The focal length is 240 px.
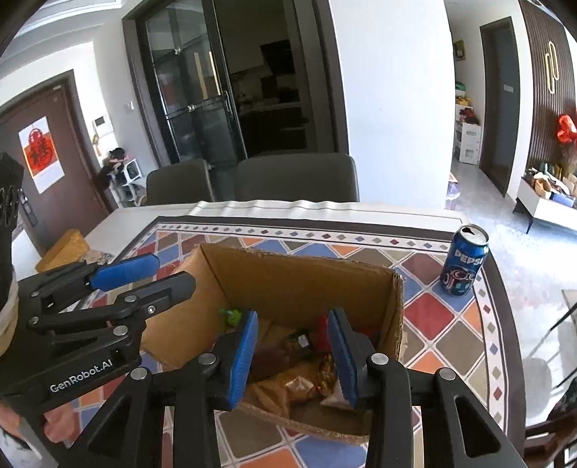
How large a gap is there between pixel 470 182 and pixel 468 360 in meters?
2.74

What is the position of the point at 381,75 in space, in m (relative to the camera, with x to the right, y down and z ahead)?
(0.453, -0.802, 0.909)

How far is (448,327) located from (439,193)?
3.887 feet

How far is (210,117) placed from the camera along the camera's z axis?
149.4cm

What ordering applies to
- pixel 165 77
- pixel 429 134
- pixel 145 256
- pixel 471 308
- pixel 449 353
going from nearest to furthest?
pixel 145 256
pixel 449 353
pixel 471 308
pixel 429 134
pixel 165 77

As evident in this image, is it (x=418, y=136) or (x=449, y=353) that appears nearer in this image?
(x=449, y=353)

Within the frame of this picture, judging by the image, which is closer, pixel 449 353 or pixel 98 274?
pixel 98 274

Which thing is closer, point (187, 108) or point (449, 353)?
point (449, 353)

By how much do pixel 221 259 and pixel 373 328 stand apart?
20.2 centimetres

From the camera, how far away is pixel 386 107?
3.304 ft

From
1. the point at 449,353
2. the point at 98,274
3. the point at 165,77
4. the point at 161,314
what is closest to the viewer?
the point at 98,274

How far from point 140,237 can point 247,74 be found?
3376 millimetres

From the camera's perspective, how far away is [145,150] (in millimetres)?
1699

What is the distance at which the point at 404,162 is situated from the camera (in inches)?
45.42

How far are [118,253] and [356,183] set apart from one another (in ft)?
2.48

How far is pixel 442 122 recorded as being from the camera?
93.7 cm

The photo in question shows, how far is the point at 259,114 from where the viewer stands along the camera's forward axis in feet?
10.19

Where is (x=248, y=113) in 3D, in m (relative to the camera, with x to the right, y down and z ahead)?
(-0.594, -1.802, 3.137)

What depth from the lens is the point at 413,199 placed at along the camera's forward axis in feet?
4.14

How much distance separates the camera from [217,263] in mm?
286

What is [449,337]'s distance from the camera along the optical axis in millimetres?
256

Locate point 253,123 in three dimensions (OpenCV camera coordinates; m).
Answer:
(-0.516, -1.652, 3.211)

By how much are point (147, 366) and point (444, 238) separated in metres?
0.63
